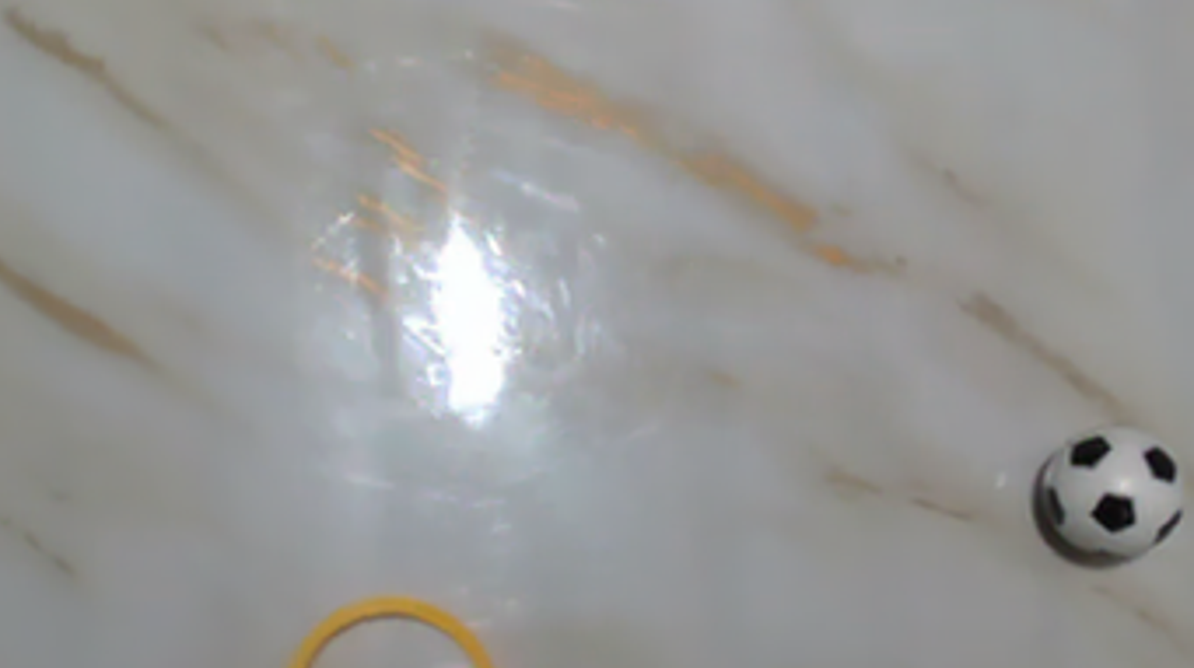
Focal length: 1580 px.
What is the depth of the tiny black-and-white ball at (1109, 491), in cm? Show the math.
Actual span: about 3.4 cm
Opposite edges: (1109, 428), (1109, 557)
Span in pixels = 557 - 428 = 129 px
Depth = focal length * actual span / span in pixels = 1580 * 3.4 / 129 = 41.6 cm
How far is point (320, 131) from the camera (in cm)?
44.3
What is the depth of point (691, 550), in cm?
44.2
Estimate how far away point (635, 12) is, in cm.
44.6
